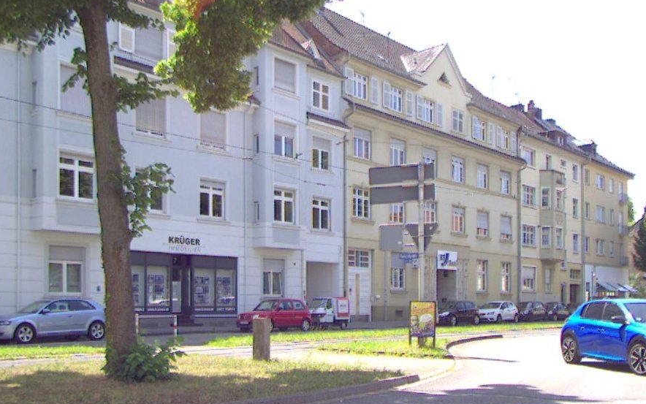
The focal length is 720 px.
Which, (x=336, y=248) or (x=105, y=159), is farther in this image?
(x=336, y=248)

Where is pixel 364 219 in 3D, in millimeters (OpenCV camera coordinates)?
(2423, 1061, 42994)

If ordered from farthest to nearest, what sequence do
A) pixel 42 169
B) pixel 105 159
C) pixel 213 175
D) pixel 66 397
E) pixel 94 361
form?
pixel 213 175 > pixel 42 169 > pixel 94 361 > pixel 105 159 > pixel 66 397

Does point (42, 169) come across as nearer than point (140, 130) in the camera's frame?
Yes

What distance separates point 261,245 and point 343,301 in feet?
16.5

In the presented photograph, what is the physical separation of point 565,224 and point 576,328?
53.1 m

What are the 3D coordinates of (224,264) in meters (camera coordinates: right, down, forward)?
(-4.79, 2.93, 34.84)

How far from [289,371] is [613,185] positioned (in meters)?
73.0

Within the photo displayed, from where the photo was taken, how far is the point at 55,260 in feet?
92.5

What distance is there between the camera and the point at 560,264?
64.9 m

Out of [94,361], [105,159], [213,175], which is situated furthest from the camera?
[213,175]

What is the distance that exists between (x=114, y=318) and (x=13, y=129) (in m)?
18.7

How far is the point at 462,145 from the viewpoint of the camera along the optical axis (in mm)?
52545

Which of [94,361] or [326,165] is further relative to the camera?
[326,165]

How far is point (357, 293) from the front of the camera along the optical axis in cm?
4244

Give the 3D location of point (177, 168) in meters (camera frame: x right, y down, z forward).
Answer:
(-6.55, -1.41, 32.62)

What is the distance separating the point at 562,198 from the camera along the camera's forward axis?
66.0 meters

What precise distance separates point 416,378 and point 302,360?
203 centimetres

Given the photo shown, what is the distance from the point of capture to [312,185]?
3960cm

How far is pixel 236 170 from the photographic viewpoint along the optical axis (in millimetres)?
35367

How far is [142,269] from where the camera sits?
3076cm

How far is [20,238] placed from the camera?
1043 inches

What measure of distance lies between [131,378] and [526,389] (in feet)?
18.5
